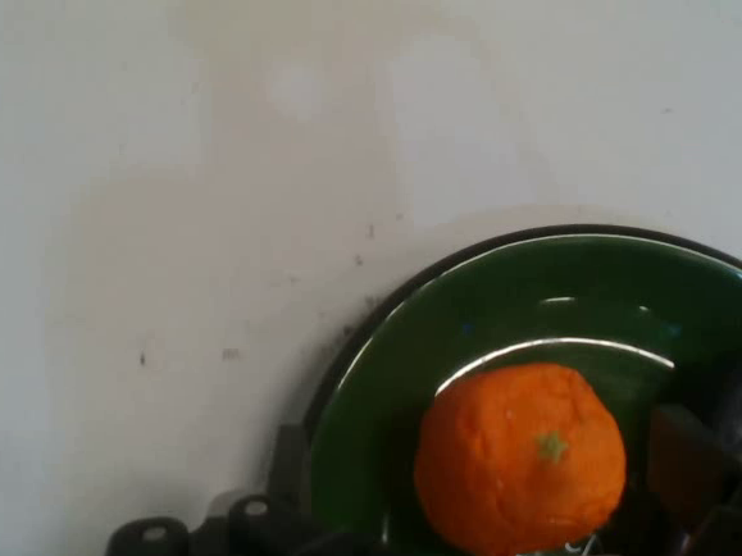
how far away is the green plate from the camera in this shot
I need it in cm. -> about 27.9 cm
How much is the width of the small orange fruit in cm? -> about 6.1 cm
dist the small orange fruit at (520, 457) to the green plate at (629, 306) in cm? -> about 9.5 cm
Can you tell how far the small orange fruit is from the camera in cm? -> about 21.3 cm
